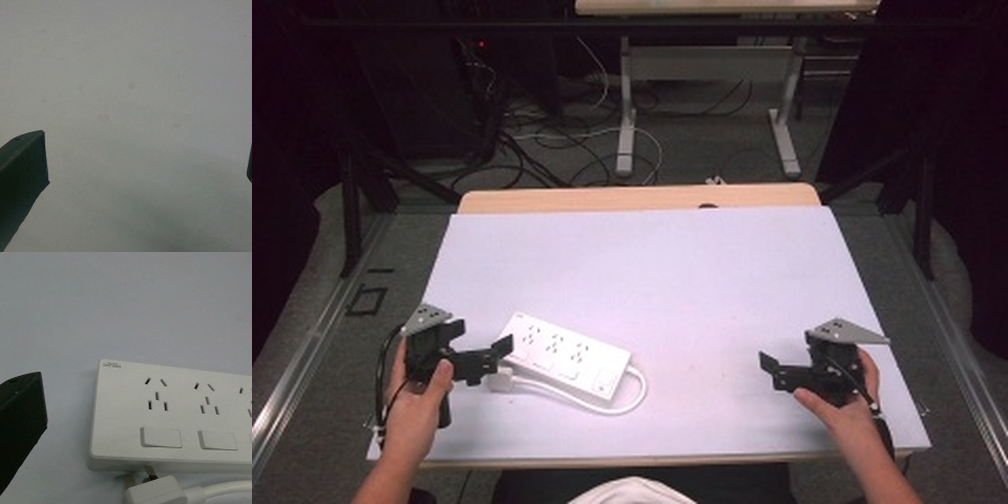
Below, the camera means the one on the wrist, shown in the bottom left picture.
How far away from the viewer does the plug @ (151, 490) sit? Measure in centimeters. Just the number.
13.3
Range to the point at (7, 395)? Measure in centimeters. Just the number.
7.3
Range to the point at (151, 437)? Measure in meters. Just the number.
0.160
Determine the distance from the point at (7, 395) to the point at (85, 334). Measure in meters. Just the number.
0.187
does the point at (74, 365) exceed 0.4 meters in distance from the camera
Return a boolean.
false
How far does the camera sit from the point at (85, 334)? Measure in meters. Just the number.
0.253
